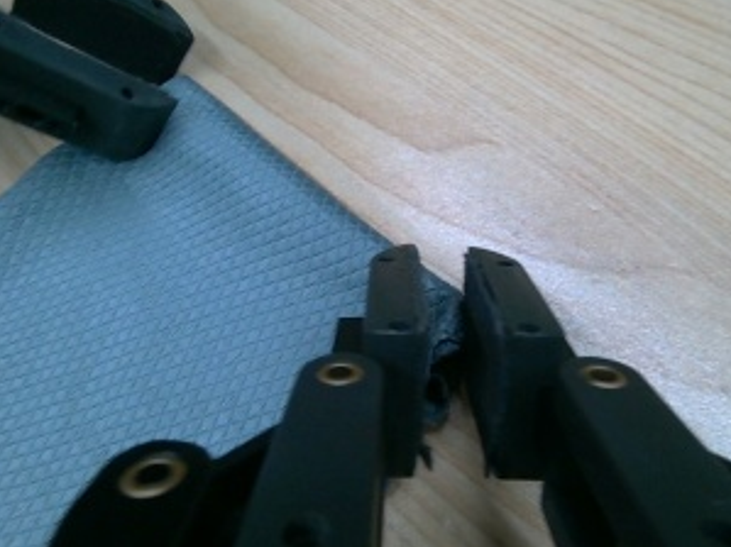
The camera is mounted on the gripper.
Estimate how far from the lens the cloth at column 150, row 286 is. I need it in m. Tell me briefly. Estimated at 0.113 m.
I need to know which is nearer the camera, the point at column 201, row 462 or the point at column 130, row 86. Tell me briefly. The nearer one is the point at column 201, row 462.
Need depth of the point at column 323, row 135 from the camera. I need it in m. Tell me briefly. About 0.141 m from the camera.
